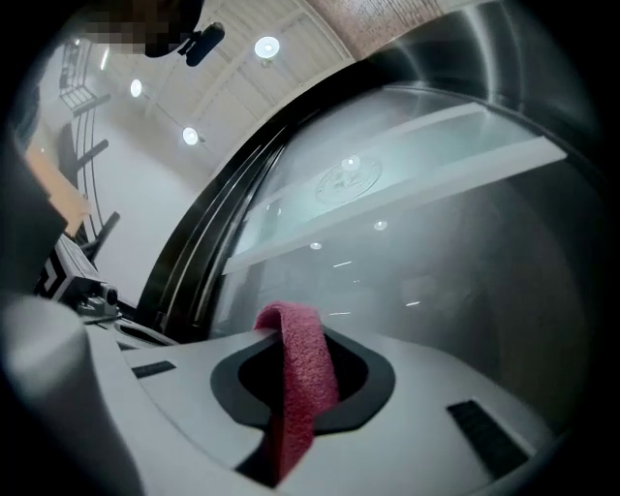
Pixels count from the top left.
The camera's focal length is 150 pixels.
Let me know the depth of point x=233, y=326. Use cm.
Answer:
around 21.1 cm
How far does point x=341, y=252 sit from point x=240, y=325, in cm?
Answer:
around 19.1 cm
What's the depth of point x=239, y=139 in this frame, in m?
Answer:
around 3.456 m
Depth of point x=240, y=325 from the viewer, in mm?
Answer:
around 204 mm
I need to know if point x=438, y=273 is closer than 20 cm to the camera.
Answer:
yes
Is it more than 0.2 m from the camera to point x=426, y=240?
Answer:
no
